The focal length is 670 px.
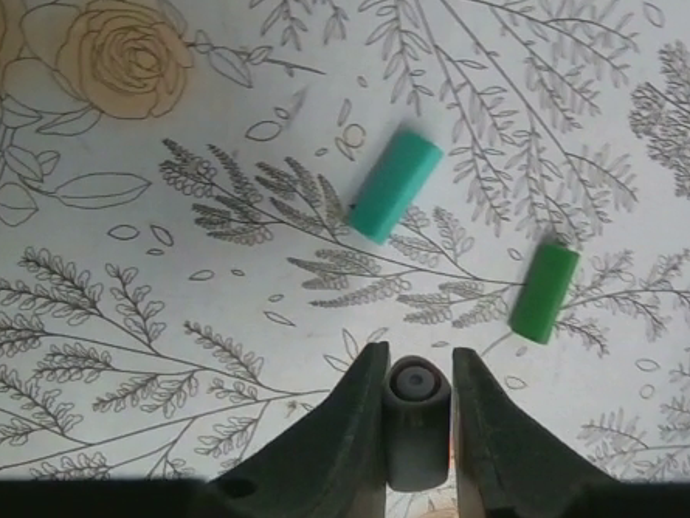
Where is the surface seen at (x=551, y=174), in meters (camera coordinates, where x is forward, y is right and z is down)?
(0.198, 0.063, -0.026)

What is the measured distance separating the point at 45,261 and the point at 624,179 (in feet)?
0.55

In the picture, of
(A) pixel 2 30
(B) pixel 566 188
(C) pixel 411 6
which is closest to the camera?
(A) pixel 2 30

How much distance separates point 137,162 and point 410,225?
0.07 m

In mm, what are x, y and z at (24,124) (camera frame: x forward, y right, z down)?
(159, -70, -30)

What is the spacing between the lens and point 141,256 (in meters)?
0.17

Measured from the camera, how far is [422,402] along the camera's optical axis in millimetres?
124

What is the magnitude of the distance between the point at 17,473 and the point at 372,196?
115 millimetres

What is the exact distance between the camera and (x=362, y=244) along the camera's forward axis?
188mm

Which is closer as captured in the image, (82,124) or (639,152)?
(82,124)

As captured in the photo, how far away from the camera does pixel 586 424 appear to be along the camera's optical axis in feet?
0.75

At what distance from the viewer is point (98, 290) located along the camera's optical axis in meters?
0.17

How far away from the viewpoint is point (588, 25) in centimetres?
18.8

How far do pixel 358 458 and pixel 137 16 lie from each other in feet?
0.39

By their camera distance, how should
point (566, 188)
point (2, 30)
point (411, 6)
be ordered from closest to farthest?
point (2, 30) → point (411, 6) → point (566, 188)

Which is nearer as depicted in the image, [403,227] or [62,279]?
[62,279]

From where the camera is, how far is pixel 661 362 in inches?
9.12

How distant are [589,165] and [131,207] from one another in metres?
0.13

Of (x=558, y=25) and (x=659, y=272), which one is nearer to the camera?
(x=558, y=25)

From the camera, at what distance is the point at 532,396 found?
219 mm

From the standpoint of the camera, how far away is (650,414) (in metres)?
0.24

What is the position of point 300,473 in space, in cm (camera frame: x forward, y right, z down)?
(8.0, -0.5, 2.6)

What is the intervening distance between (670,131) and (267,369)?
0.15 meters
